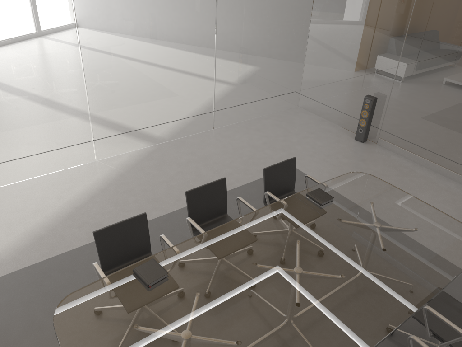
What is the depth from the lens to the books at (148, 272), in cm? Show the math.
Opposite edges: (139, 281), (163, 267)
Real size parallel to the image plane ≈ 17.9 cm
Apparent size = √((163 - 139)² + (281 - 267)²) = 28 px
Focal length ≈ 400 px
Distance = focal length × real size / apparent size = 400 × 17.9 / 28 = 255.7 cm
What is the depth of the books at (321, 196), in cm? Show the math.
Opposite edges: (306, 194), (333, 198)
Real size parallel to the image plane ≈ 24.1 cm
Apparent size = √((333 - 306)² + (198 - 194)²) = 27 px
Distance = focal length × real size / apparent size = 400 × 24.1 / 27 = 357.0 cm
